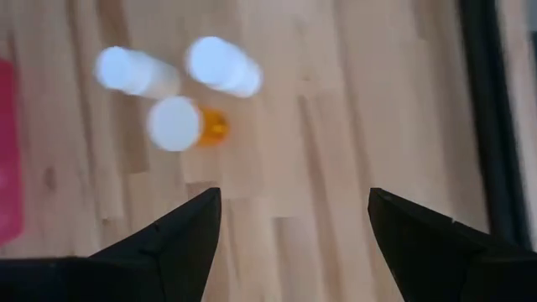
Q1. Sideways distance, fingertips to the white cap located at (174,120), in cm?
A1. left: 9.0cm

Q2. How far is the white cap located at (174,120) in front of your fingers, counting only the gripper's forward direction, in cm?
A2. ~11.8cm

